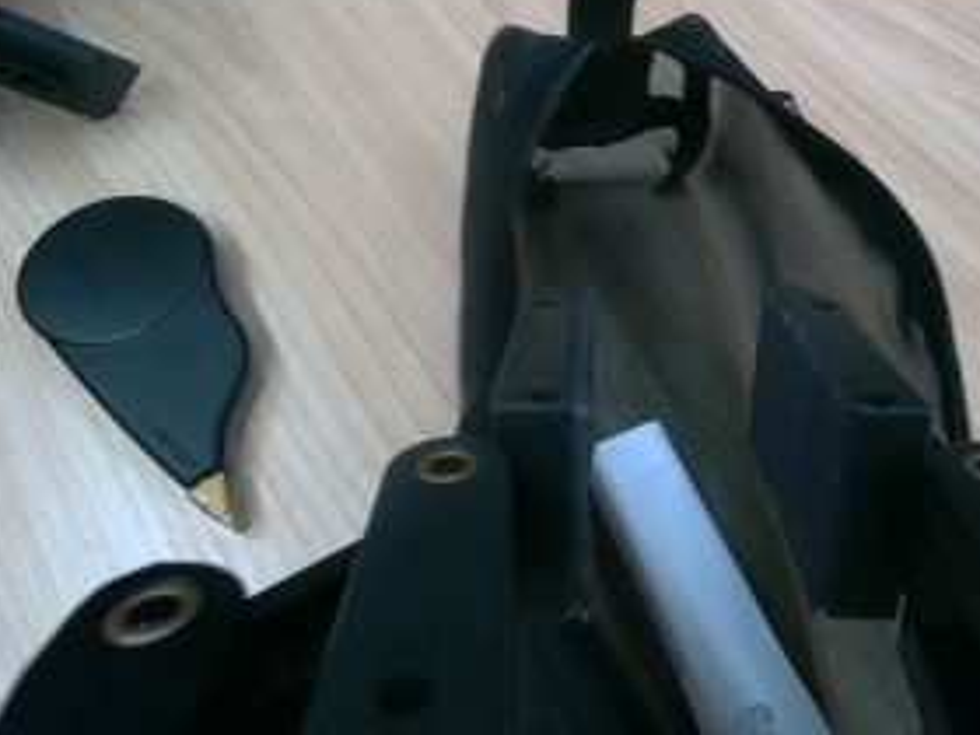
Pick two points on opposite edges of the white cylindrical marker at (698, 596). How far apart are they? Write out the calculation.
True size ≈ 2.1 cm
Edges: (655, 621), (741, 573)
Size in the image = √((741 - 655)² + (621 - 573)²) = 98 px
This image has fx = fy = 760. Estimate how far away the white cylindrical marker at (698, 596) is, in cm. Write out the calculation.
Distance from the camera = focal length · true size / size in the image = 760 · 2.1 / 98 = 16.3 cm
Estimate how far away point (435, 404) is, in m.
0.203
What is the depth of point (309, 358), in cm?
20.8
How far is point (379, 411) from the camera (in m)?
0.201
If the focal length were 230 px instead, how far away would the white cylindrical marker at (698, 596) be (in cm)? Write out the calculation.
Distance from the camera = focal length · true size / size in the image = 230 · 2.1 / 98 = 4.9 cm
